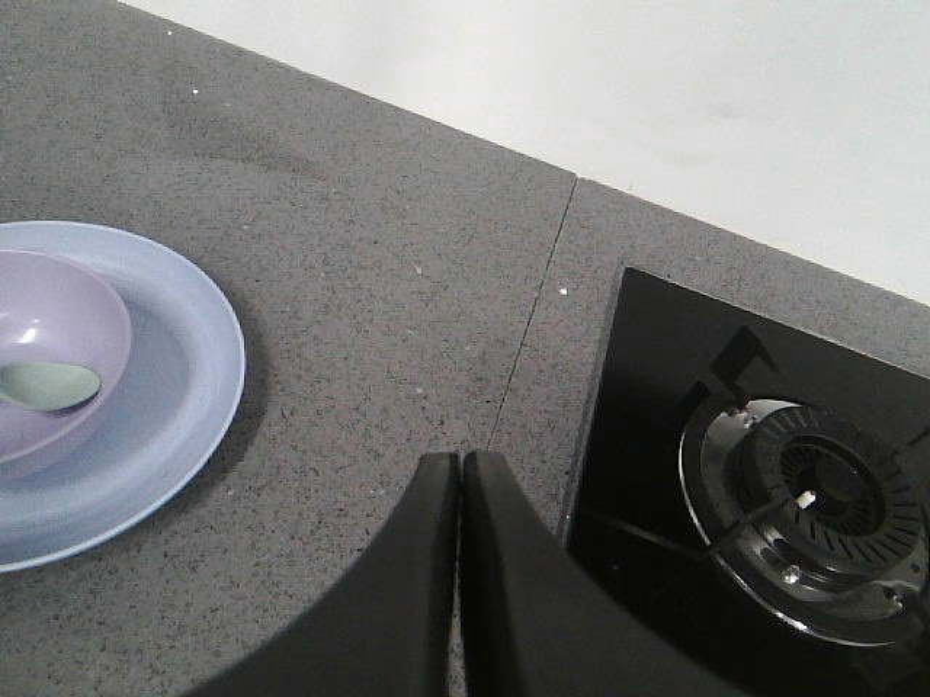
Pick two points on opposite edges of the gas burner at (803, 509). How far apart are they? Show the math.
True size ≈ 13.6 cm
Edges: (803, 405), (803, 630)
Size in the image = 630 - 405 = 225 px
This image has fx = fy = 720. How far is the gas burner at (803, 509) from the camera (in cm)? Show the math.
Distance from the camera = focal length * true size / size in the image = 720 * 13.6 / 225 = 43.5 cm
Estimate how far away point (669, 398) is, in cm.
48.8
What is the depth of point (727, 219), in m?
0.634
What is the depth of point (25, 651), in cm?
31.4
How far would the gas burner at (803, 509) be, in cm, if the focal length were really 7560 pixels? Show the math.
Distance from the camera = focal length * true size / size in the image = 7560 * 13.6 / 225 = 457.0 cm
